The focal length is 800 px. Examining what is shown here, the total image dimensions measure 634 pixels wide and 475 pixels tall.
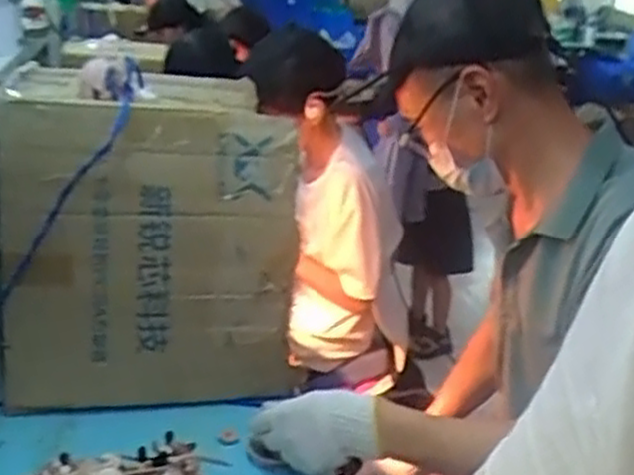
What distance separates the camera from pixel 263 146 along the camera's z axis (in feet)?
3.450

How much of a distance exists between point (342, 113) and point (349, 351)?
31.20 inches

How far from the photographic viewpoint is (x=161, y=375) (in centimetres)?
105.7

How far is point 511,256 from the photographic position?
97.9 cm

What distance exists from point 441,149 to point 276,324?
328mm

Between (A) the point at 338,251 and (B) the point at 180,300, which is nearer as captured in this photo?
(B) the point at 180,300

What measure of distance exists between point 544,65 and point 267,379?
556mm

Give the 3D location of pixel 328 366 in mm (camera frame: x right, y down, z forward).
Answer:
(26, 278, 1713)

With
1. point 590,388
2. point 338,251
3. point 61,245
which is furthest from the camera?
point 338,251

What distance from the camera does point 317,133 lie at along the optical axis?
5.305 feet

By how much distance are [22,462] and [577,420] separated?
794 millimetres

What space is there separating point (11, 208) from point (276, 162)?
33.4 centimetres

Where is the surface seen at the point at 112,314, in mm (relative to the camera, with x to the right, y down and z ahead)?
(-264, 100, 1026)

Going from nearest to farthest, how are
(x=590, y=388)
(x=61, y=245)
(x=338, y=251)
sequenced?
1. (x=590, y=388)
2. (x=61, y=245)
3. (x=338, y=251)

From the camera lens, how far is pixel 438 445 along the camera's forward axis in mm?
877

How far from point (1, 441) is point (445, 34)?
2.446 ft

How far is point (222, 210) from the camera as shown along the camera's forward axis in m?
1.038

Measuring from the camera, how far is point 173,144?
100.5 centimetres

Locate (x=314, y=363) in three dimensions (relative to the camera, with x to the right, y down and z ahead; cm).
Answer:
(-0.6, 26.8, 168.9)

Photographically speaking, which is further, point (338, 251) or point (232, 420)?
point (338, 251)

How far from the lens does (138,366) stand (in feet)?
3.446

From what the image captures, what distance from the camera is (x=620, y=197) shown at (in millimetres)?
881
